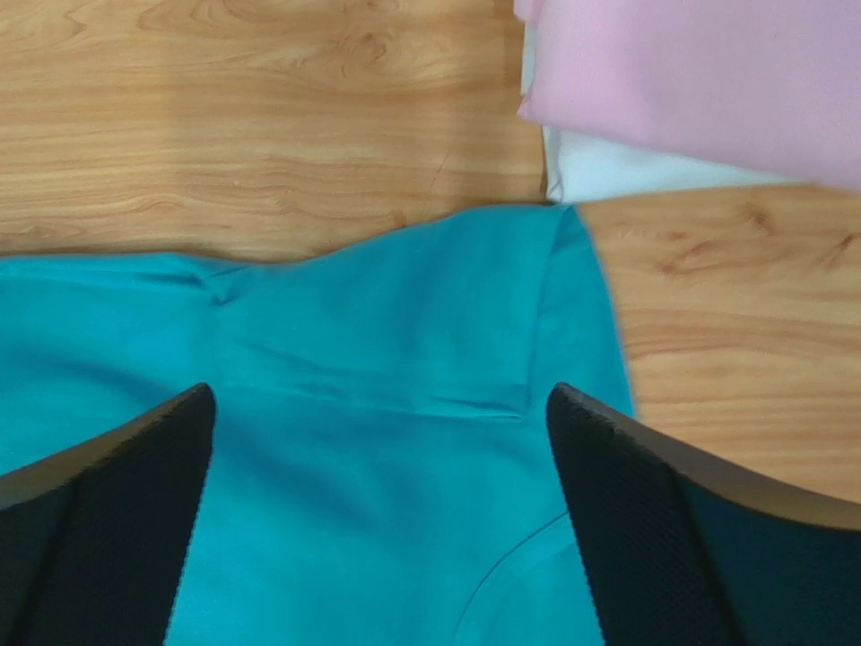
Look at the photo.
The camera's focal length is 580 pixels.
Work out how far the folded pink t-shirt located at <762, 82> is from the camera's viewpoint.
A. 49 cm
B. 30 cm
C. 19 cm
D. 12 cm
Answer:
C
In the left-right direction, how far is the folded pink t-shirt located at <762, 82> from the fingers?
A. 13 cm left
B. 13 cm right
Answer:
B
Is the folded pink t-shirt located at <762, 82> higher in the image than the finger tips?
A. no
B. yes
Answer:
B
